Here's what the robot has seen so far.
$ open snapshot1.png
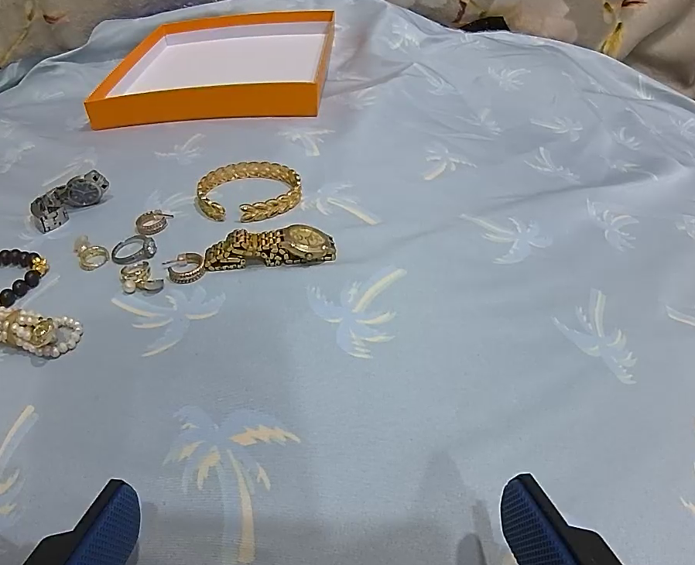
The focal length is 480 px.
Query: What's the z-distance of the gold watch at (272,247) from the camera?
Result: Around 21.2 centimeters
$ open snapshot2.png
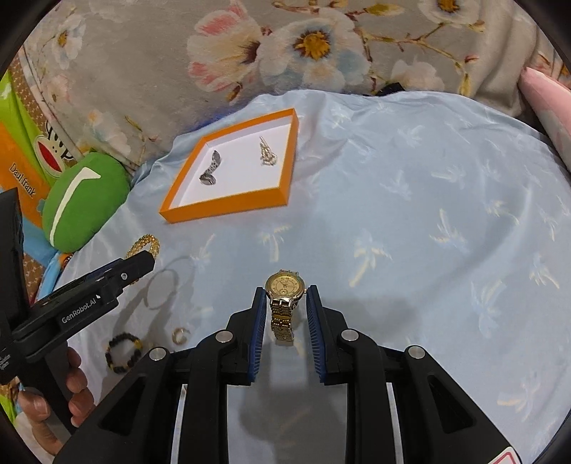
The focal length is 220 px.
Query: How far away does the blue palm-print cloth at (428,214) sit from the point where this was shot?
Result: Around 19.1 centimeters
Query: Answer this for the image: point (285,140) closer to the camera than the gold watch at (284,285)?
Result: No
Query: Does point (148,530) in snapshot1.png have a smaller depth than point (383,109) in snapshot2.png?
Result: Yes
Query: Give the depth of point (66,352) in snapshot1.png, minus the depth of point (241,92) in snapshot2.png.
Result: -22.4 centimeters
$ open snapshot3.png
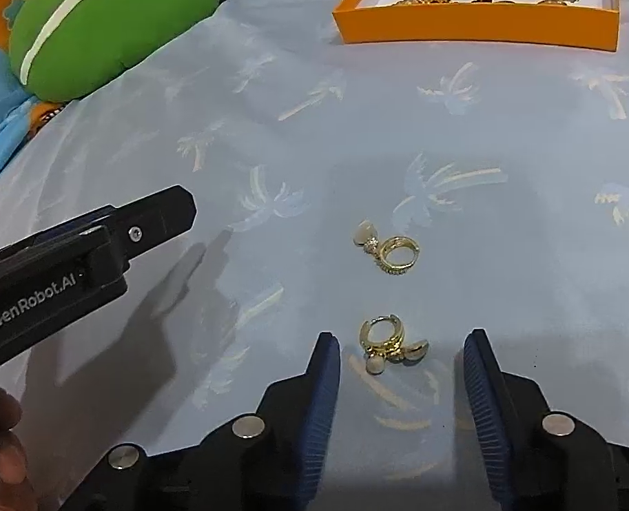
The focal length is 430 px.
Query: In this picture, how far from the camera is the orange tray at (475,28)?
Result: Around 23.9 centimeters
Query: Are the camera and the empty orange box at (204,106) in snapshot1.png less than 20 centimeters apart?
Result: No
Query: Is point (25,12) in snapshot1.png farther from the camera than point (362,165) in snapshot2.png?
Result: Yes
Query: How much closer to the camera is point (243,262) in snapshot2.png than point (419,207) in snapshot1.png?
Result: 4.2 centimeters
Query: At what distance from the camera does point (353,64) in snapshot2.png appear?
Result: Around 32.4 centimeters
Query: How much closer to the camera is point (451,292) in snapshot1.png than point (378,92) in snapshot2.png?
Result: 17.0 centimeters
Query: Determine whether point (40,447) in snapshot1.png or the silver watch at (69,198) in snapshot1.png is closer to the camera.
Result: Point (40,447) in snapshot1.png
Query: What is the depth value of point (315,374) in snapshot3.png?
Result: Around 10.2 centimeters
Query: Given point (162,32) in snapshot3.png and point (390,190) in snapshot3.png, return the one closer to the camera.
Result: Point (390,190) in snapshot3.png
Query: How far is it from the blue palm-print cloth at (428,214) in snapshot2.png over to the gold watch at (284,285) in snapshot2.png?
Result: Around 16.7 centimeters
